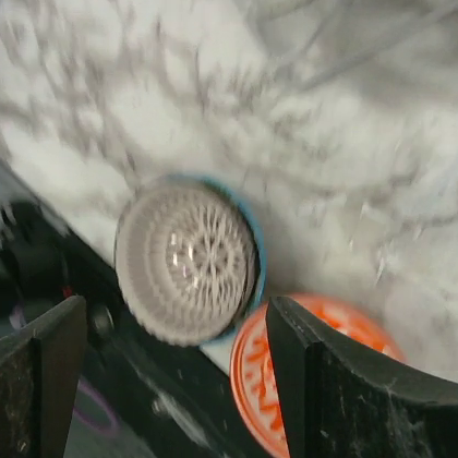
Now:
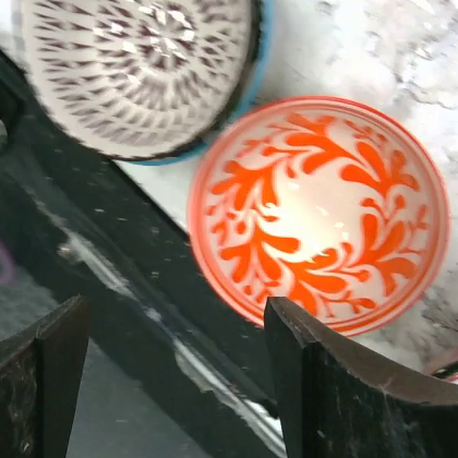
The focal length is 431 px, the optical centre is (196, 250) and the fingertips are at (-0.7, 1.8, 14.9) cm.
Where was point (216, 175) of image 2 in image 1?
[248, 348]
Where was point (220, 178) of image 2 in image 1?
[252, 350]
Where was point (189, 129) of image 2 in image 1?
[224, 320]
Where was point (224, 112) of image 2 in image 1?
[246, 305]
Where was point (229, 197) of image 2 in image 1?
[263, 364]
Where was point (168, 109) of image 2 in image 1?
[214, 305]
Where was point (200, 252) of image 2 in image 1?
[243, 409]
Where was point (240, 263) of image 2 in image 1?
[276, 416]
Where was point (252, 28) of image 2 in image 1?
[254, 251]
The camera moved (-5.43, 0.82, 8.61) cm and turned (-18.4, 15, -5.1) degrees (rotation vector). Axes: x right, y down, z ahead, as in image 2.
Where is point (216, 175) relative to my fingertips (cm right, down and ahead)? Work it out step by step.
Same point in image 1: (248, 348)
Lens distortion: small
Corrected for the turn = (248, 348) rotated by (18.4, -15, 5.1) degrees = (131, 206)
Parallax in x = 131 − 216 = -85 px
Pixels from centre = 131 − 196 = -65 px
Depth = (focal length × move right − pixels from centre × move ahead) / parallax = (431 × (-5.43) − (-65) × 8.61) / (-85) = (-2340.33 − (-559.65)) / (-85) = -1780.68 / (-85) = 20.9 cm
Right of the camera = (x − centre x) × depth / focal length = (216 − 196) × 20.9 / 431 = 1.0 cm
Down from the camera = (y − centre y) × depth / focal length = (175 − 250) × 20.9 / 431 = -3.6 cm
From the fingertips = (right, down, depth) − fingertips = (1.0, -3.6, 20.9) − (-0.7, 1.8, 14.9) = (1.7, -5.4, 6.0) cm
Between the fingers? no
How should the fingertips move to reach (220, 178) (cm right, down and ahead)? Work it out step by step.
Same point in image 1: (252, 350)
Lens distortion: small
Corrected for the turn = (252, 350) rotated by (18.4, -15, 5.1) degrees = (135, 209)
Parallax in x = 135 − 220 = -85 px
Pixels from centre = 135 − 196 = -61 px
Depth = (focal length × move right − pixels from centre × move ahead) / parallax = (431 × (-5.43) − (-61) × 8.61) / (-85) = (-2340.33 − (-525.21)) / (-85) = -1815.12 / (-85) = 21.4 cm
Right of the camera = (x − centre x) × depth / focal length = (220 − 196) × 21.4 / 431 = 1.2 cm
Down from the camera = (y − centre y) × depth / focal length = (178 − 250) × 21.4 / 431 = -3.6 cm
From the fingertips = (right, down, depth) − fingertips = (1.2, -3.6, 21.4) − (-0.7, 1.8, 14.9) = (1.9, -5.4, 6.5) cm
Between the fingers? no
